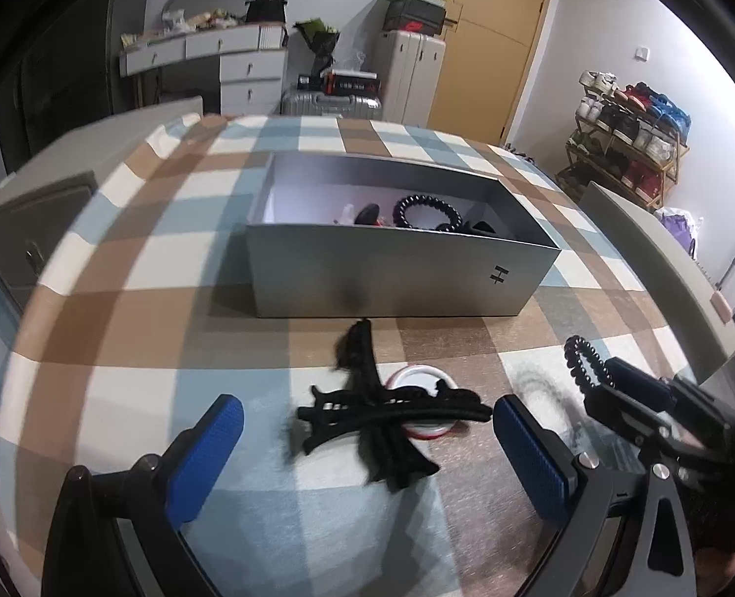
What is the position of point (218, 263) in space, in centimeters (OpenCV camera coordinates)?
(-10.5, -2.6, 19.5)

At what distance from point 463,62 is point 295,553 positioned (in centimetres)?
246.2

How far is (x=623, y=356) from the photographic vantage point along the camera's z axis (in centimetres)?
19.7

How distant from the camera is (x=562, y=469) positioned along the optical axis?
5.8 cm

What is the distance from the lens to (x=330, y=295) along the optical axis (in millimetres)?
164

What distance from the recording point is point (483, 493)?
0.384 ft

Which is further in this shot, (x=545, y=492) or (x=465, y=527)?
(x=465, y=527)

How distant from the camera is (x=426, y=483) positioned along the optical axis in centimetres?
11.9

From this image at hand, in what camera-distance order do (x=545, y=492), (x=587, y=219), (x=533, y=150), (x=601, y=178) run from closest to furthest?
(x=545, y=492), (x=587, y=219), (x=601, y=178), (x=533, y=150)

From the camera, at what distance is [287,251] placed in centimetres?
13.7

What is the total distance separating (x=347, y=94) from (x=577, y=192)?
127.6cm

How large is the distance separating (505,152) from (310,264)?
0.61 meters

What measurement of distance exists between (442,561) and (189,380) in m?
0.15

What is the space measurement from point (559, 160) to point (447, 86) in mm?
955

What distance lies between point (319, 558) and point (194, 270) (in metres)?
0.19

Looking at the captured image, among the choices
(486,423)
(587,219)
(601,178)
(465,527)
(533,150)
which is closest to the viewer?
(465,527)

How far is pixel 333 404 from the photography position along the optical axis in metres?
0.12

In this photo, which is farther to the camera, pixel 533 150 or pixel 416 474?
pixel 533 150

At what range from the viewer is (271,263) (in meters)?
0.14

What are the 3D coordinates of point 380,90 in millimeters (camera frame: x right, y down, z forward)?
(71, -1156, 1391)

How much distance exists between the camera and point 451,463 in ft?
0.42

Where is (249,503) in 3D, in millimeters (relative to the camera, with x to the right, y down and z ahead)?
(-51, 87, 101)

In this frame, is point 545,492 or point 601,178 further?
point 601,178
